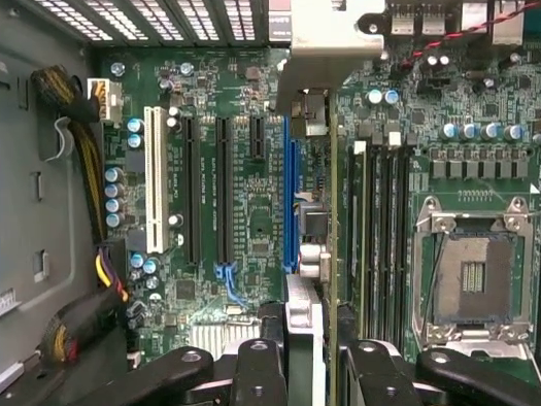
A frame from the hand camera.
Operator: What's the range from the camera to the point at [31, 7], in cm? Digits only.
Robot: 18.0
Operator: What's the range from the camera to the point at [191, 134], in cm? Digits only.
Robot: 24.3
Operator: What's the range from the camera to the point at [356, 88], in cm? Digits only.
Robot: 24.6
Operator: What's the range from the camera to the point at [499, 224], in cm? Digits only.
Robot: 25.1
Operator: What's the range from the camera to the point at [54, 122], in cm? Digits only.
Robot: 20.6
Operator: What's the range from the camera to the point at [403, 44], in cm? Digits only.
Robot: 24.2
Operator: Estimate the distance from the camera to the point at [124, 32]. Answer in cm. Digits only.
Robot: 21.8
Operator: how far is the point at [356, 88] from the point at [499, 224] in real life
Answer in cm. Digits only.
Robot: 12.4
